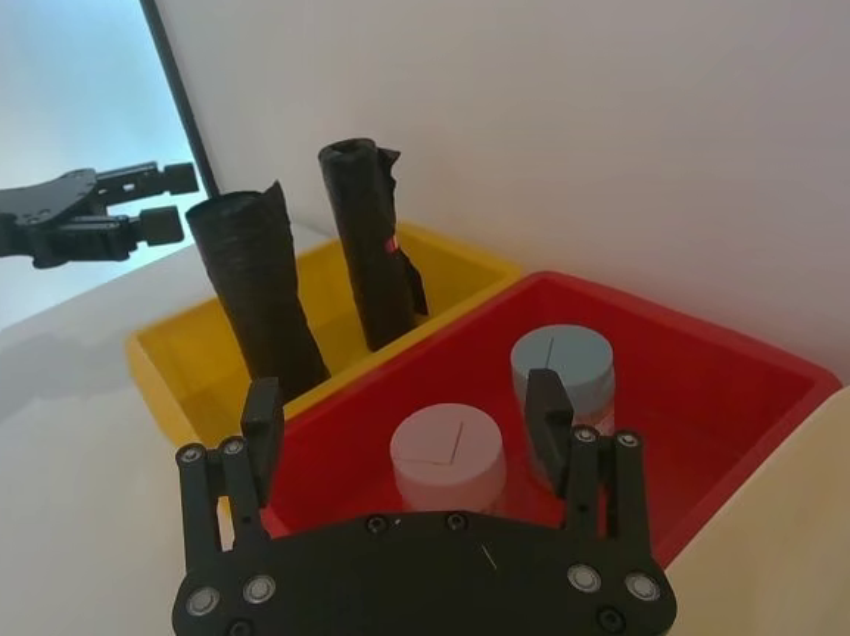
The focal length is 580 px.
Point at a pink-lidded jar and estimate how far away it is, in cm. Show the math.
Pixel: (448, 448)
Opposite edges: (391, 458), (504, 458)
Size in pixels = 504 − 391 = 113 px
Actual size ≈ 4.8 cm
Distance from the camera = focal length × actual size ÷ size in pixels = 580 × 4.8 ÷ 113 = 24.6 cm
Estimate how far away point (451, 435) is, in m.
0.26
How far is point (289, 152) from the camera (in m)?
0.69
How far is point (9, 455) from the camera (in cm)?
44.6
